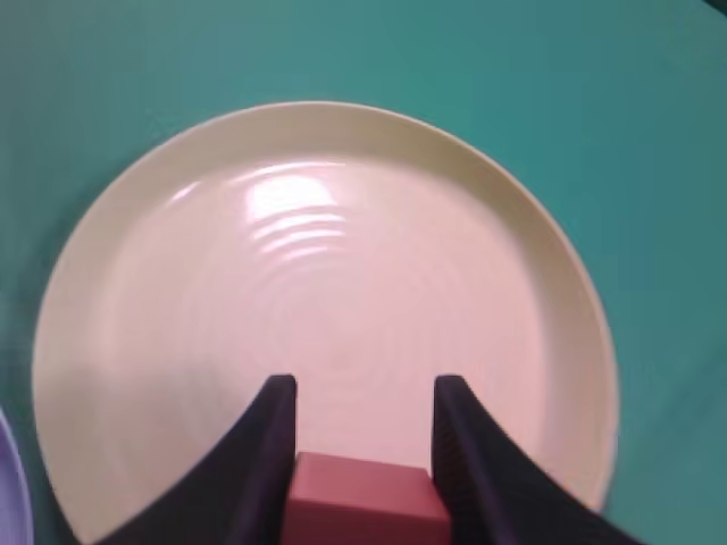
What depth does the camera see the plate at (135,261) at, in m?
The camera sees the plate at (135,261) at a depth of 0.213 m.
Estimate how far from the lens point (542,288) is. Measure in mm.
Point (542,288) has a depth from the camera of 222 mm.
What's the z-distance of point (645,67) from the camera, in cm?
From where the picture was taken, point (645,67) is about 30.9 cm away.
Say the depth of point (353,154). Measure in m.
In this image, the depth of point (353,154) is roughly 0.247 m.
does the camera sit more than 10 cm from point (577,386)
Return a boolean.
true
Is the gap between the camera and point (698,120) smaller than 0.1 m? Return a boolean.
false
